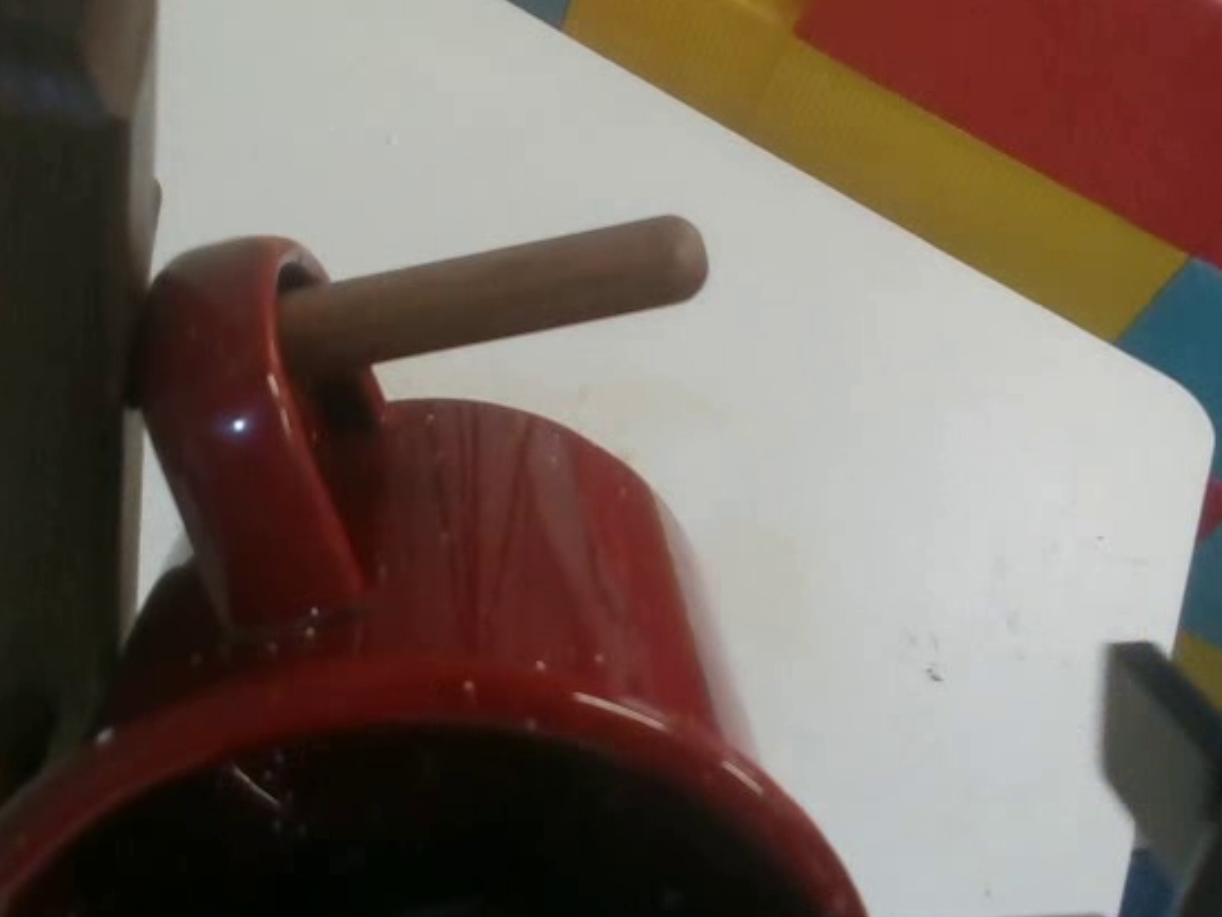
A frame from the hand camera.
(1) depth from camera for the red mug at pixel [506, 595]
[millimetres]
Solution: 139mm
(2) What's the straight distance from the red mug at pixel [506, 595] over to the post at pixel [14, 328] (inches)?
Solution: 2.1in
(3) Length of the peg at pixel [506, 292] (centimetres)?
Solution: 4.4cm
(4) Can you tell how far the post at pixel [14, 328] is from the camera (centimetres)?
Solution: 12.3cm
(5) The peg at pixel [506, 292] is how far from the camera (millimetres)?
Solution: 135mm
